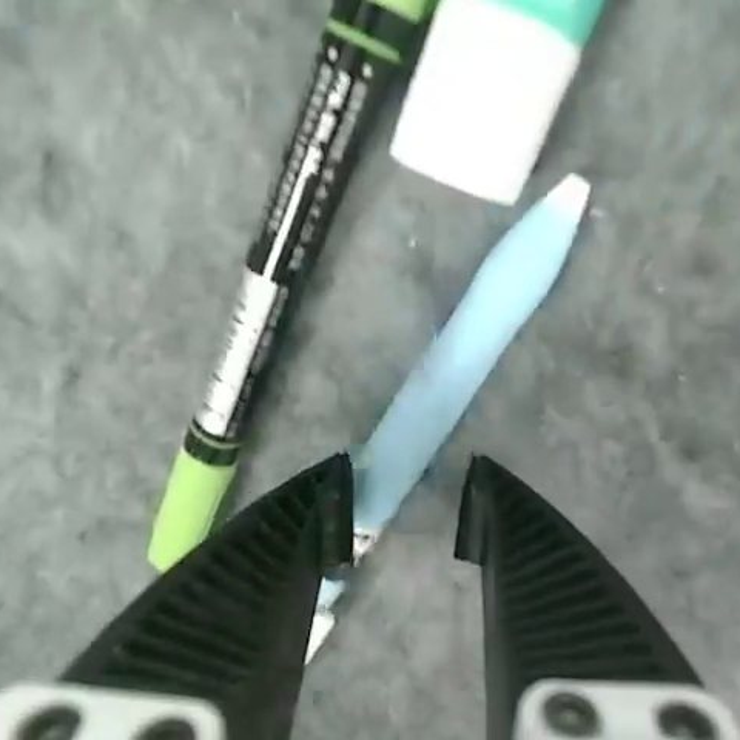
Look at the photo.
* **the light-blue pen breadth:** 1.1 cm.
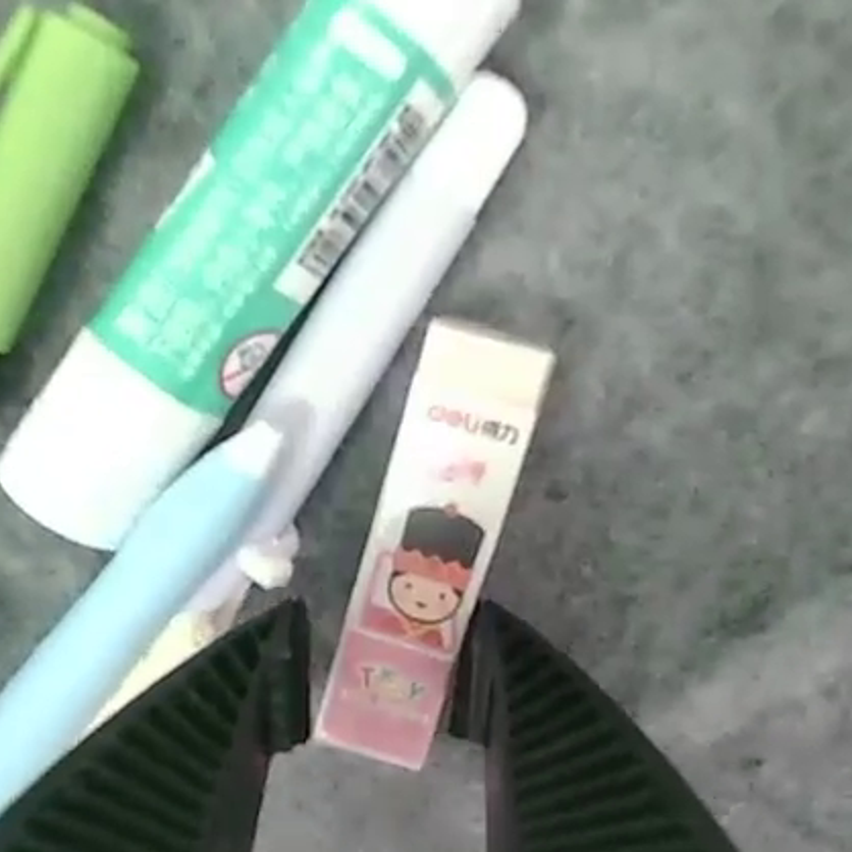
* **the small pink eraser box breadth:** 1.7 cm.
